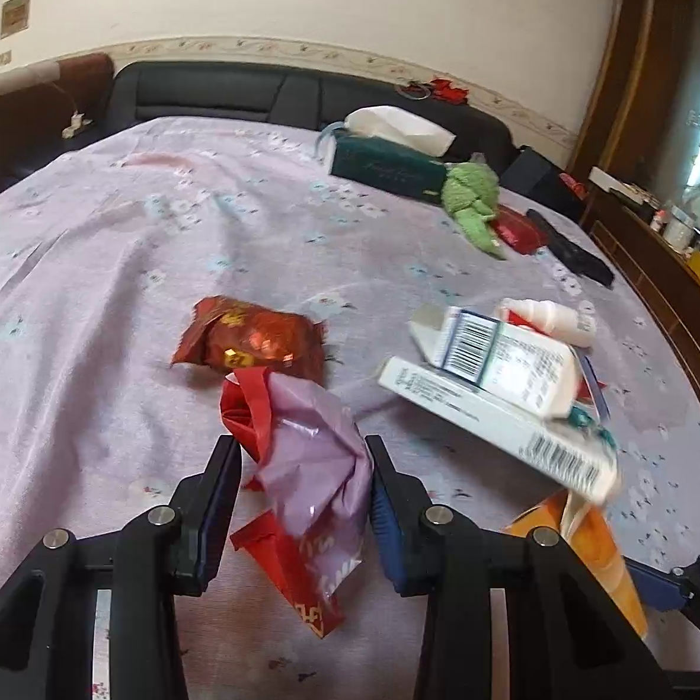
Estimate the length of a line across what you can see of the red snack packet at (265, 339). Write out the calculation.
True size ≈ 6.5 cm
Opposite edges: (187, 329), (321, 347)
Size in the image = √((321 - 187)² + (347 - 329)²) = 135 px
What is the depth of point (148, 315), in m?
0.195
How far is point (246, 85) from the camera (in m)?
1.168
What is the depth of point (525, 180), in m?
1.029
